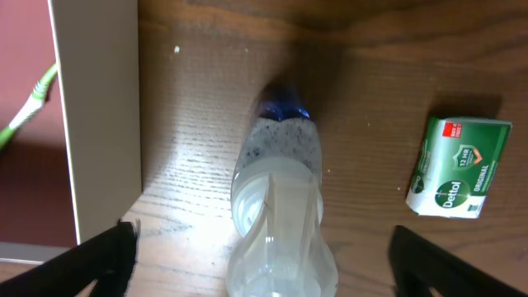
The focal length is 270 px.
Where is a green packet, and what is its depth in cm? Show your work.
Location: (463, 147)
Edges: (443, 216), (472, 118)
Apparent size = √((472 − 443)² + (216 − 118)²) = 102 px
Actual size ≈ 8.6 cm
Distance from the camera = focal length × actual size ÷ apparent size = 270 × 8.6 ÷ 102 = 22.8 cm
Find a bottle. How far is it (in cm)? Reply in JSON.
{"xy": [281, 261], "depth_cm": 7.4}
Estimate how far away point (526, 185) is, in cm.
25.0
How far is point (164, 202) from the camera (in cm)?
26.1
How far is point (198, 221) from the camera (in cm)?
26.8
